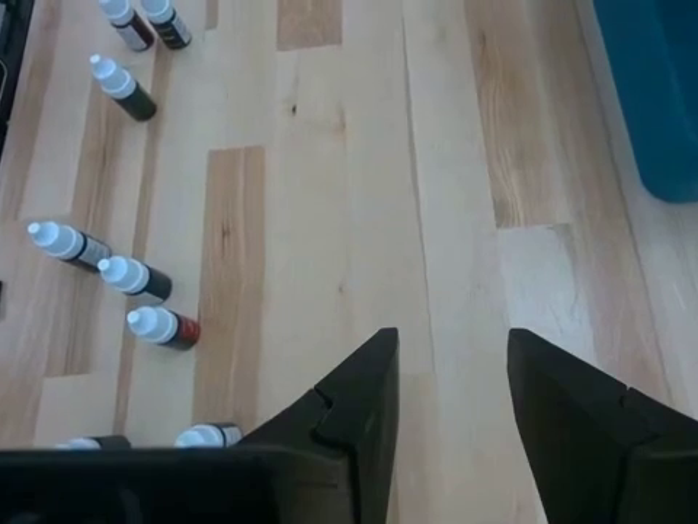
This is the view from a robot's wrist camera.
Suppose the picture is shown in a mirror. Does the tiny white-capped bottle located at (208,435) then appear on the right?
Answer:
yes
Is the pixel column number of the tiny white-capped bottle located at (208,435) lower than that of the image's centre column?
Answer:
yes
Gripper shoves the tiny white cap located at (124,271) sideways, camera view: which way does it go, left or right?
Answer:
left
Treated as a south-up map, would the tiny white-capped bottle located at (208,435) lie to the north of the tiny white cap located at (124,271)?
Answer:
yes
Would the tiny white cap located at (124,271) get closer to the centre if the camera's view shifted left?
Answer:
yes
